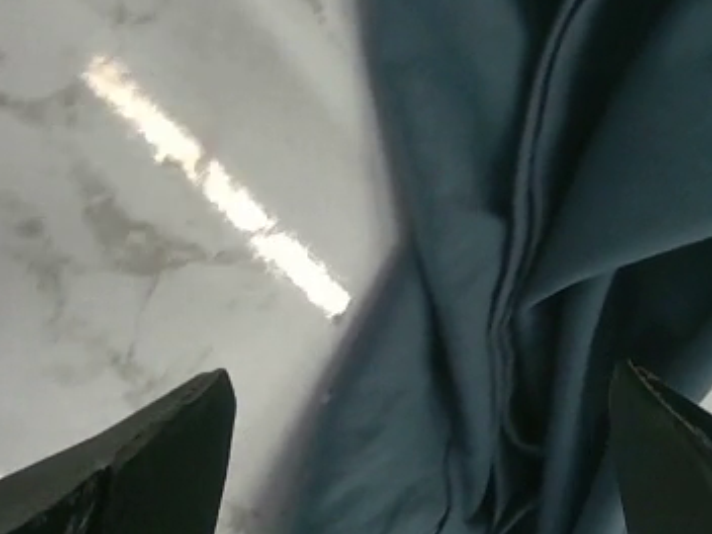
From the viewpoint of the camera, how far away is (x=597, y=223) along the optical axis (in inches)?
8.67

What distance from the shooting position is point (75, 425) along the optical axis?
185 millimetres

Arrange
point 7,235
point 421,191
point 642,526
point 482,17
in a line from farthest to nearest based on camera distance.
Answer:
point 421,191 > point 482,17 > point 7,235 > point 642,526

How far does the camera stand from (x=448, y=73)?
203mm

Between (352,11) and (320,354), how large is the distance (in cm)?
9.2

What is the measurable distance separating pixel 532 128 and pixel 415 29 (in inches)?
1.62

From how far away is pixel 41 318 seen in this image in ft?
0.580

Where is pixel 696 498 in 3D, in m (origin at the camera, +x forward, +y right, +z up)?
(0.098, 0.044, -0.030)

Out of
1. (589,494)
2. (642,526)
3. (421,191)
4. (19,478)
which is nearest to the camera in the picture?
(19,478)

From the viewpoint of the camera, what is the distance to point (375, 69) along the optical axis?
215 millimetres

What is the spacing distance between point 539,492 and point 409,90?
134mm

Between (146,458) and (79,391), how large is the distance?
0.087 m

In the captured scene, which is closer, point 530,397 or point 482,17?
point 482,17

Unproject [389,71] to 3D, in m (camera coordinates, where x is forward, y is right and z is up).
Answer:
(0.210, 0.009, 0.051)

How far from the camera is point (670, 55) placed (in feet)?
0.717

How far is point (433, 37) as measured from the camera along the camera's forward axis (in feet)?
0.653

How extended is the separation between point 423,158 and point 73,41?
0.090m

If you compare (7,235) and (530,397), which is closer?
(7,235)

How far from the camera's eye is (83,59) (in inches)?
6.76

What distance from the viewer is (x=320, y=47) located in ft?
0.668

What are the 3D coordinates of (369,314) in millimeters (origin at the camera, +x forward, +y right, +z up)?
(229, 4, -14)

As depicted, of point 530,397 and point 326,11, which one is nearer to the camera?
point 326,11

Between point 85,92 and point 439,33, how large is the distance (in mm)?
84
